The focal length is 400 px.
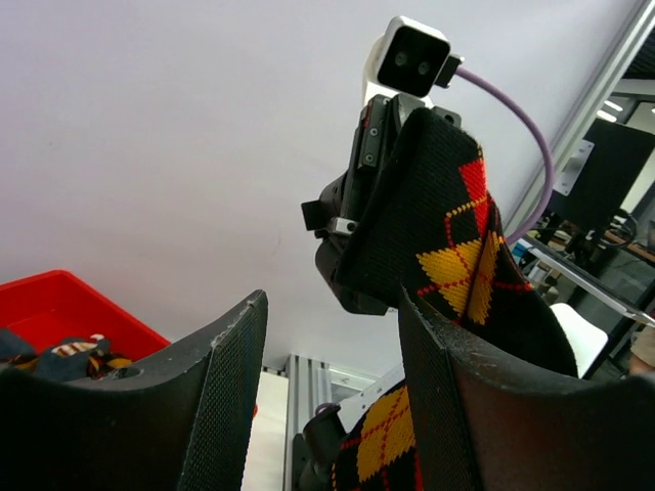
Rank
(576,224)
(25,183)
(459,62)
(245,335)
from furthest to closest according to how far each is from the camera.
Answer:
(576,224) > (25,183) > (459,62) > (245,335)

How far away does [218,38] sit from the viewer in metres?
0.613

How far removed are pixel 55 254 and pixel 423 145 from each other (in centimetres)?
80.7

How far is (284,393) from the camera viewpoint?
2.503ft

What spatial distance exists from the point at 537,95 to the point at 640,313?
1.555 feet

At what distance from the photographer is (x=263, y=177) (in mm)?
706

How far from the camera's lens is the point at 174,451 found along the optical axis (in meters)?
0.064

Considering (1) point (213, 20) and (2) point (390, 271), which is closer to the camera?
(2) point (390, 271)

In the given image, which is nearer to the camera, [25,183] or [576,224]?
[25,183]

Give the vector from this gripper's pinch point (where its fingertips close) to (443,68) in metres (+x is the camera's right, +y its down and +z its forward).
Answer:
(0.079, -0.144, 0.131)

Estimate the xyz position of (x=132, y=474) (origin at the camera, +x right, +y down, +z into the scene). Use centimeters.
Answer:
(-2.9, 3.3, 5.7)

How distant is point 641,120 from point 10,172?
205.09 inches

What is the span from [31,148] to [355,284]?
0.741 meters

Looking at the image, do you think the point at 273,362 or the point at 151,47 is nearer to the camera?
the point at 151,47

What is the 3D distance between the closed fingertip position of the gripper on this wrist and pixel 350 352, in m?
0.758

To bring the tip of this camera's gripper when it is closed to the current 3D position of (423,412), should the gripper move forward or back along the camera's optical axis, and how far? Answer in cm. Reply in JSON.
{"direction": "back", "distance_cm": 4.4}

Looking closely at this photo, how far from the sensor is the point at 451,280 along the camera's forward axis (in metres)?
0.151

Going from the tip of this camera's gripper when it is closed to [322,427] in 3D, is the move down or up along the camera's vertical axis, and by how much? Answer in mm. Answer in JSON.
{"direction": "down", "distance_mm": 225}

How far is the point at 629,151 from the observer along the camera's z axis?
73.6cm

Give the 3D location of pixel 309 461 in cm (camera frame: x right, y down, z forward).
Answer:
(-3.5, 31.1, 57.5)

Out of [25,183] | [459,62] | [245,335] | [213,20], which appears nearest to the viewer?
[245,335]

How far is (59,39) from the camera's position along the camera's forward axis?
59.6cm

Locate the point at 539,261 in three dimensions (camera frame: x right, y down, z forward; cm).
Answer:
(50.5, 3.6, 97.6)

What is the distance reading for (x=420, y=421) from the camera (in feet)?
0.356

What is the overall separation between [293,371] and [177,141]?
49.3 cm

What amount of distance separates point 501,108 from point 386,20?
25.2cm

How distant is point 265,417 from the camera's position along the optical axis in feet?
2.283
